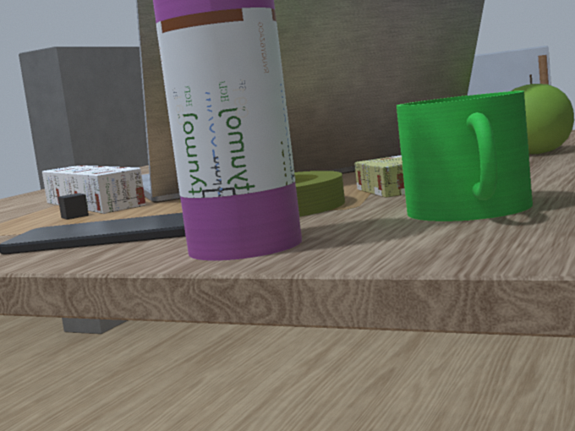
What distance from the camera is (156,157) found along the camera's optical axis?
768mm

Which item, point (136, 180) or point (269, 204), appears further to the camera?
point (136, 180)

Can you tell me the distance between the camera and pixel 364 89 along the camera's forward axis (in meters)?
0.805

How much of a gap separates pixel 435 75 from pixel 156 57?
0.307 metres

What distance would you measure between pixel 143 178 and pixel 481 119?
1.904ft

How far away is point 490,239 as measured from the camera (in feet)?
1.450

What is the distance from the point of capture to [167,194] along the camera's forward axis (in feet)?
2.615

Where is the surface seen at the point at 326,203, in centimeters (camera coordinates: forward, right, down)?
(61.2, 3.1, -1.0)

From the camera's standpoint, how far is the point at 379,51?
0.785 m

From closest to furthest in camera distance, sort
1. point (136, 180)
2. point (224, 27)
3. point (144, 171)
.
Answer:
point (224, 27)
point (136, 180)
point (144, 171)

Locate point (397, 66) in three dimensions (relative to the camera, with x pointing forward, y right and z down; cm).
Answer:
(80.2, 11.6, -15.7)

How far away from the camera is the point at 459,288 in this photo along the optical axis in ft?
1.223

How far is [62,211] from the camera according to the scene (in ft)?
2.486

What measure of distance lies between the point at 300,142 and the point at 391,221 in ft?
0.982

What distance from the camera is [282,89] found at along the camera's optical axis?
482 millimetres

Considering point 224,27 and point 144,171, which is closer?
point 224,27

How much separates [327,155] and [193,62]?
0.399 metres

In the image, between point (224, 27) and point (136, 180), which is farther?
point (136, 180)

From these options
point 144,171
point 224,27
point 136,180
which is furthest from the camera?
point 144,171

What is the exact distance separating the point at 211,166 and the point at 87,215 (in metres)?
0.335

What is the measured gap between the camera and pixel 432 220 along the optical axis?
0.519m

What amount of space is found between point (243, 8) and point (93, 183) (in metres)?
0.371

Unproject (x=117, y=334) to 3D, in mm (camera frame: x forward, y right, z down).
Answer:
(2801, -625, 438)
